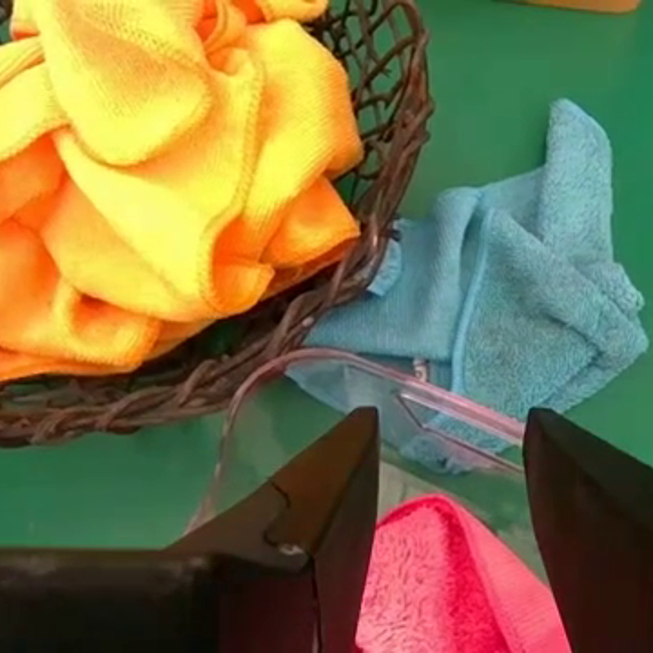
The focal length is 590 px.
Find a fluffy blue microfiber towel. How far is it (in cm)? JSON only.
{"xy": [497, 307], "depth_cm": 29.8}
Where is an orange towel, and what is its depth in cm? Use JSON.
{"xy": [135, 138], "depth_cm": 22.0}
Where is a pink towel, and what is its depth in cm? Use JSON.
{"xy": [454, 595], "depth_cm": 25.3}
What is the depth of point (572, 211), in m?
0.332
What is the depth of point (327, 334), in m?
0.289
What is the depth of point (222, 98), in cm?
23.4
